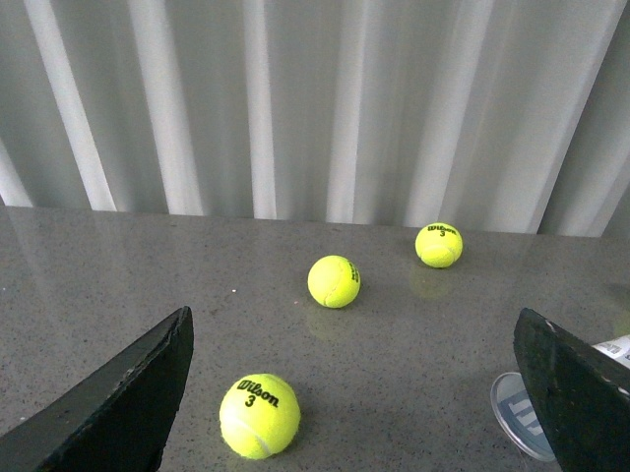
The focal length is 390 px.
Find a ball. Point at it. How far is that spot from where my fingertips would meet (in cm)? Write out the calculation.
Where the fingertips would meet: at (349, 324), depth: about 10.2 cm
Ball: at (259, 413), depth: about 30.8 cm
Forward = object depth - fingertip depth = 30.8 - 10.2 = 20.6 cm
Right of the fingertips: about -5.2 cm
Down from the fingertips: about 11.4 cm
Straight-line distance = sqrt(forward^2 + right^2 + down^2) = sqrt(20.6^2 + (-5.2)^2 + 11.4^2) = 24.1 cm
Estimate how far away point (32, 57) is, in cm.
57.9
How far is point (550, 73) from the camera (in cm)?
56.8
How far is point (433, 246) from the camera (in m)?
0.574
